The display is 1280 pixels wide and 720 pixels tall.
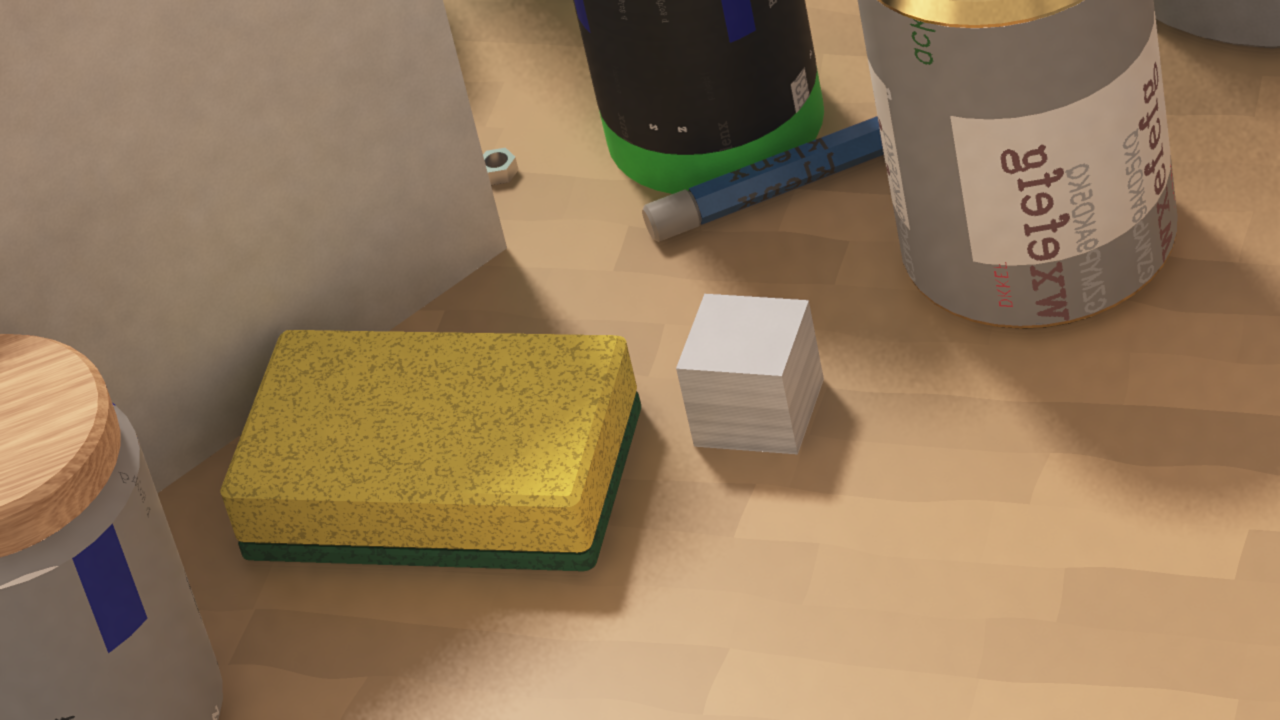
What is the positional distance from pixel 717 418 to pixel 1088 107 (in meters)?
0.125

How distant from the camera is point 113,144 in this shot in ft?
3.373

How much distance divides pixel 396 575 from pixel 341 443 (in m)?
0.037

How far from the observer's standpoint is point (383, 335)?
1.083 meters

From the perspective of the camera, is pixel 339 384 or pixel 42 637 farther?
pixel 339 384

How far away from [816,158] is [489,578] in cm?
16.4

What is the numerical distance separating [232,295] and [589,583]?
0.125 meters

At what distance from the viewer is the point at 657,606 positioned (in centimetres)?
103.1

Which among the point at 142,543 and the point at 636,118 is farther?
the point at 636,118

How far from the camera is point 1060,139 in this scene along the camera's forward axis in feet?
3.389

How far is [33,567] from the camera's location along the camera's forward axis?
0.948 m

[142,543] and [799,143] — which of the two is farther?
[799,143]

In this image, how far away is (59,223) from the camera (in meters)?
1.028

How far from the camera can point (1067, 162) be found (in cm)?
103.8

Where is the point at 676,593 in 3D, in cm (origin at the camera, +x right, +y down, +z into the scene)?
(0.9, 5.9, 103.3)

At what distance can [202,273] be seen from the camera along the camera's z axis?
1.068m

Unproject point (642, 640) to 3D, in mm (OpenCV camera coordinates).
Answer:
(1, 70, 1023)
